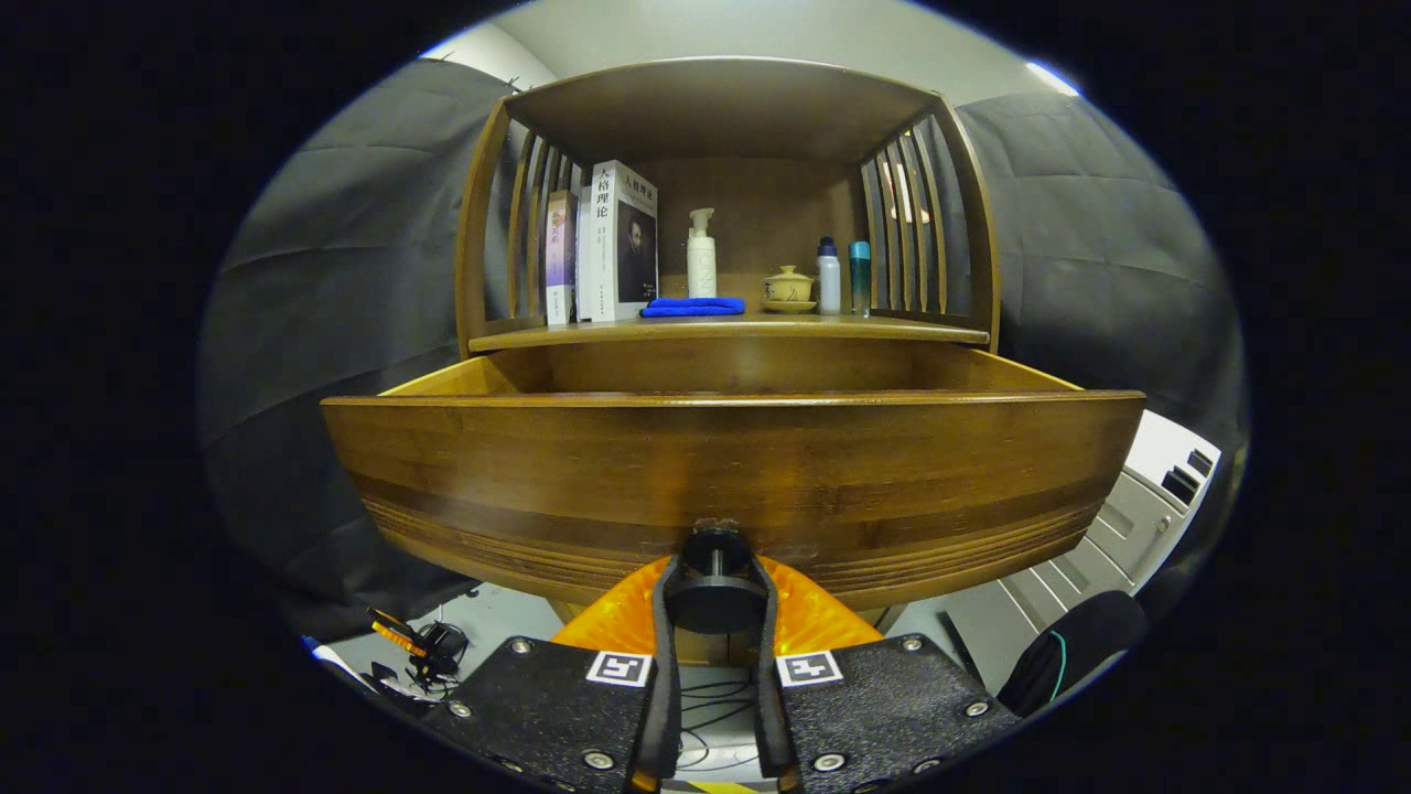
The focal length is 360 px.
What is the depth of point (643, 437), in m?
0.132
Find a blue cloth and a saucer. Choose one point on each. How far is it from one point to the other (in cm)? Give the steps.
Blue cloth: pixel (668, 307), depth ≈ 47.5 cm
Saucer: pixel (790, 307), depth ≈ 49.2 cm
Gap in the image plane ≈ 17.3 cm
Depth gap = 49.2 - 47.5 = 1.7 cm
Straight-line distance = √(gap in the image plane² + depth gap²) = √(17.3² + 1.7²) = 17.4 cm
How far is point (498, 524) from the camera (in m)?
0.155
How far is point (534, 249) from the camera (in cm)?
39.7
